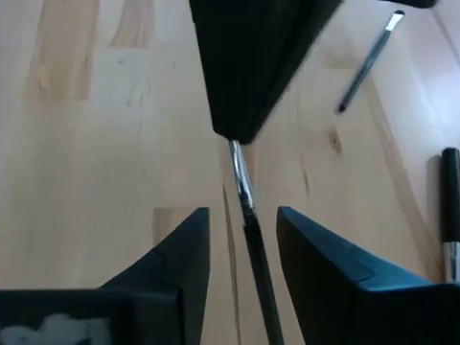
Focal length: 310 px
In the wrist camera image, the vertical offset of the silver ferrule seen at x=454, y=248 from the gripper's pointing line is 5.5cm down.
The camera depth at the silver ferrule seen at x=454, y=248 is 18.7cm.
The off-center distance of the silver ferrule seen at x=454, y=248 from the gripper centerline is 13.2cm right.
